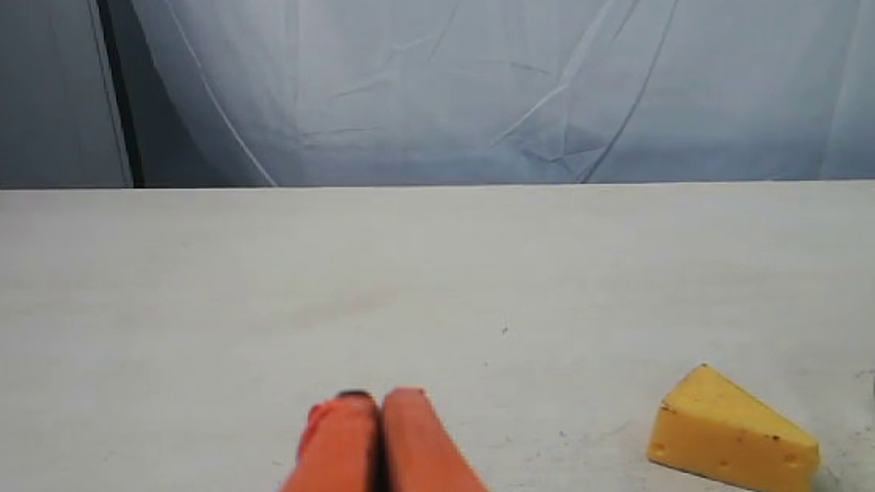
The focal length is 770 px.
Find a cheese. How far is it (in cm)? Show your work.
Pixel: (715, 433)
Edges: (726, 481), (751, 395)
Size in pixels = √((751 - 726)² + (481 - 395)²) = 90 px
Real size ≈ 4.2 cm
Depth = focal length × real size / size in pixels = 770 × 4.2 / 90 = 35.9 cm
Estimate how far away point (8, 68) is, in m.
0.812
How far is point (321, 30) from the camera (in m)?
0.673
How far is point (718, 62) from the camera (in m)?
0.677
